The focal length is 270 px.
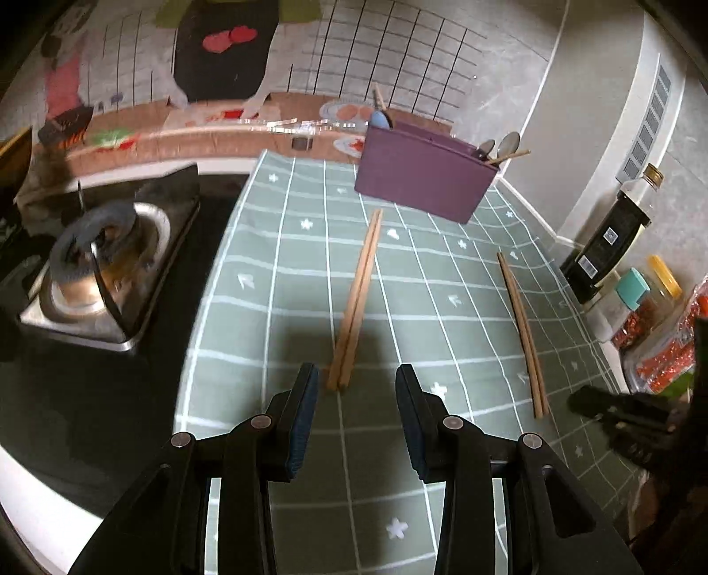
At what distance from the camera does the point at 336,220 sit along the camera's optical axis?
12.11 inches

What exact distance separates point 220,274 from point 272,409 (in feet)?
0.53

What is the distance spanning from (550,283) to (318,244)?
1.086 feet

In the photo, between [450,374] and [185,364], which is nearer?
[185,364]

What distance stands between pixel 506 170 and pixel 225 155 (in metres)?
0.53

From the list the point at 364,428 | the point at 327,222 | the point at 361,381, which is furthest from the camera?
the point at 327,222

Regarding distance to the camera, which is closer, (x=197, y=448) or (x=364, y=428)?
(x=197, y=448)

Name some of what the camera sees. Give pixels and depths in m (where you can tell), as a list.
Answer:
- purple bin [423,182]: 0.337 m
- green grid mat [283,274]: 0.234 m
- dark bottle [606,239]
- stove burner [98,266]

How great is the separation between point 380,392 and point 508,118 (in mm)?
515

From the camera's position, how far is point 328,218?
12.13 inches

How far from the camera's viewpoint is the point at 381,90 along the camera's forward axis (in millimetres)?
334

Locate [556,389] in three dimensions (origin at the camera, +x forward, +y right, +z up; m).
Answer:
(0.212, 0.205, -0.093)

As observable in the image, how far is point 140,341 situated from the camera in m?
0.16

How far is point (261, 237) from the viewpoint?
0.837 ft

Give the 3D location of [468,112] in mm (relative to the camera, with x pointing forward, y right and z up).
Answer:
(363, 197, 325)

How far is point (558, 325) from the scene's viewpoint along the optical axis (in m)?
0.28

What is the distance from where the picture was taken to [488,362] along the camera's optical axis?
0.22 meters

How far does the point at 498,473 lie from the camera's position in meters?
0.06
